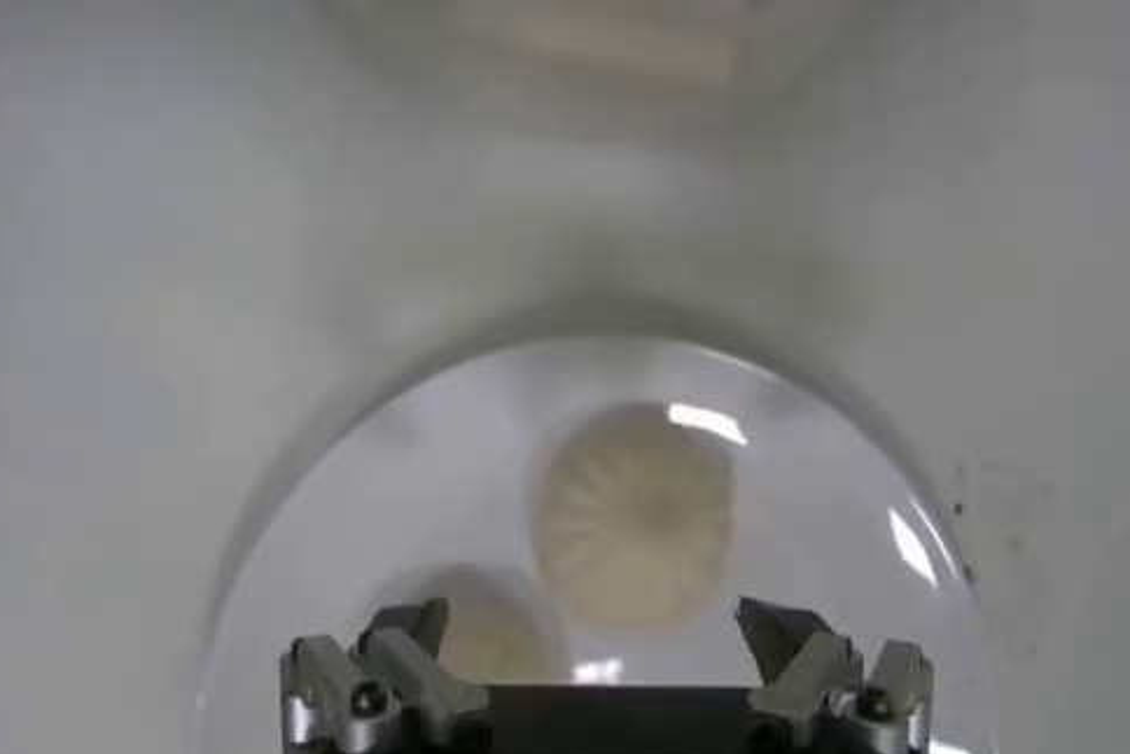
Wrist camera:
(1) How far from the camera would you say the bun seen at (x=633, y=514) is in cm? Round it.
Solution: The bun seen at (x=633, y=514) sits 30cm from the camera.
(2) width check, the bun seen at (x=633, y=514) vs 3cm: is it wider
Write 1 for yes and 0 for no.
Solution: 1
